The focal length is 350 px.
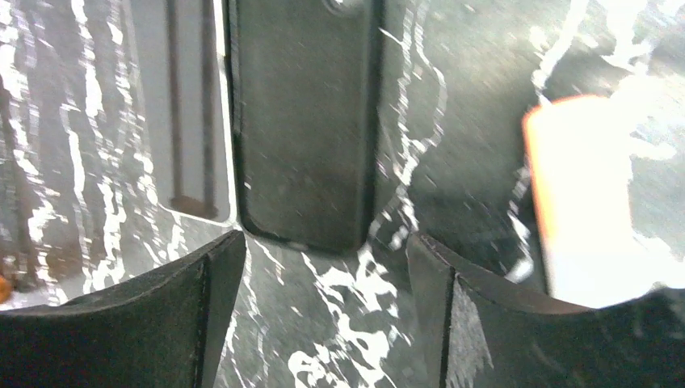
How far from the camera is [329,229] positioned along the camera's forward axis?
169mm

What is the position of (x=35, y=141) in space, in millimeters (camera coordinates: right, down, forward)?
(-267, -49, 300)

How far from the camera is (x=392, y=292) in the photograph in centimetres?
16.4

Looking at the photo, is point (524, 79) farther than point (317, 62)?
No

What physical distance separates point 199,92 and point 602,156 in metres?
0.183

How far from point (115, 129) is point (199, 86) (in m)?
0.095

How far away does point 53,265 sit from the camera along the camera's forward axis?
1.124 ft

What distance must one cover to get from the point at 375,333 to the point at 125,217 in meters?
0.205

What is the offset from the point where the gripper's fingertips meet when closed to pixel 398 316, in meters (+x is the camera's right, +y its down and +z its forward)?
(0.034, 0.039, 0.017)

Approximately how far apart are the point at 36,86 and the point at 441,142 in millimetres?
324

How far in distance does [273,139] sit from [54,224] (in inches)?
11.09

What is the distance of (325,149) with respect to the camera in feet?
0.524

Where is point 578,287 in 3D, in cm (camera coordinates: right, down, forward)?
(7.7, 2.9, 11.3)

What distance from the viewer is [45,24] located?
0.824 ft

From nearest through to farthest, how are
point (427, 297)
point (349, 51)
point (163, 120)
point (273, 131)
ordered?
point (427, 297) → point (349, 51) → point (273, 131) → point (163, 120)

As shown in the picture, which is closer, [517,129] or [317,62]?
[517,129]

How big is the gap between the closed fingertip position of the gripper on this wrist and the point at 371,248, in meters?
0.027

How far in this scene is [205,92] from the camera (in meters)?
0.188

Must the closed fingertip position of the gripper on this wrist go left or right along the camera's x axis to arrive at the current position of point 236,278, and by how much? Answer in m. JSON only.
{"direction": "left", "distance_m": 0.035}

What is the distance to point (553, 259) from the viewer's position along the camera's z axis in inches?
4.57

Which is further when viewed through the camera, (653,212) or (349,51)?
(349,51)

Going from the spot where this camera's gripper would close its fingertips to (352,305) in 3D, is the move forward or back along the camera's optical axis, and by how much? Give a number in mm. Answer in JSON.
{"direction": "forward", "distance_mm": 28}

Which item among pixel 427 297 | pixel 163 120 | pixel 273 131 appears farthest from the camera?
pixel 163 120

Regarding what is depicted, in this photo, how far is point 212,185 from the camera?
0.669ft

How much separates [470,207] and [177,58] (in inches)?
6.77

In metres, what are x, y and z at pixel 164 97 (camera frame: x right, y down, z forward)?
(-0.106, -0.059, 0.207)

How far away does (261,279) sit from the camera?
8.05 inches
